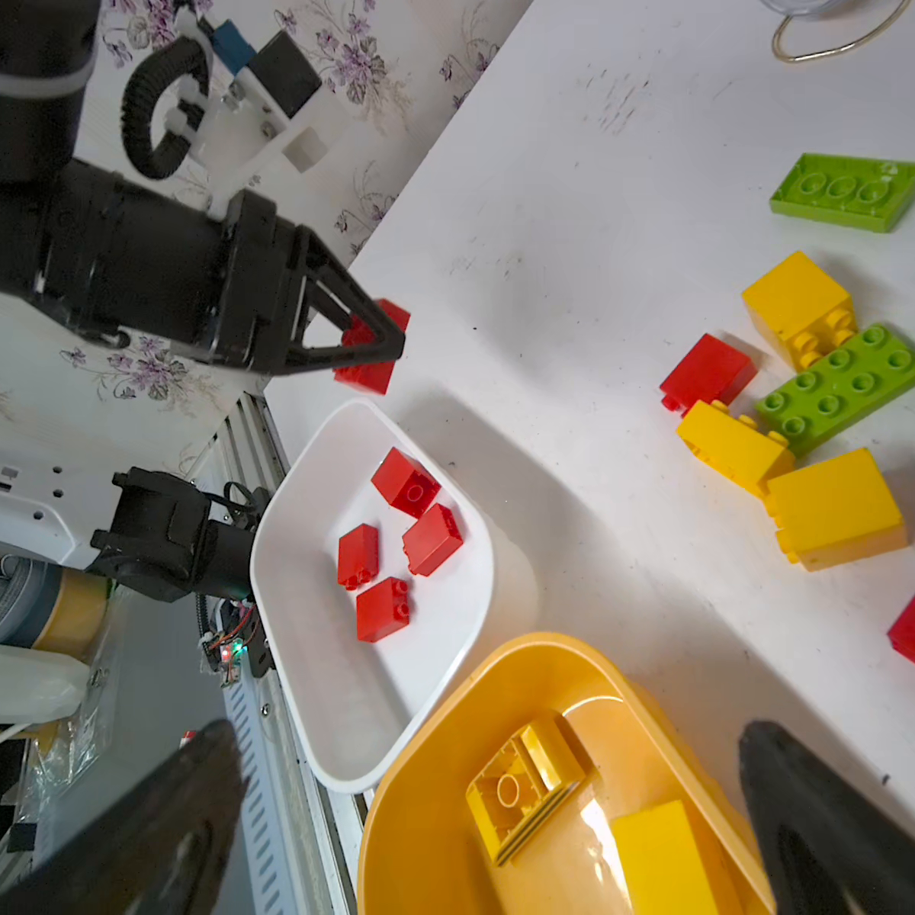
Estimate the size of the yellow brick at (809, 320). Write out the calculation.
Real size ≈ 4.6 cm
Endpoints: (772, 271), (832, 349)
Size in the image = √((832 − 772)² + (349 − 271)²) = 98 px
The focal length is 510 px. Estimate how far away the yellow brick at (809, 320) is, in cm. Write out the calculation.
Depth = focal length × real size ÷ size in the image = 510 × 4.6 ÷ 98 = 23.9 cm
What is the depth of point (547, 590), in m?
0.31
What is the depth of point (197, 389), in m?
0.71
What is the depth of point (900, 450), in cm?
22.5
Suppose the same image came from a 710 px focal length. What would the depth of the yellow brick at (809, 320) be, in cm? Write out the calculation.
Depth = focal length × real size ÷ size in the image = 710 × 4.6 ÷ 98 = 33.3 cm
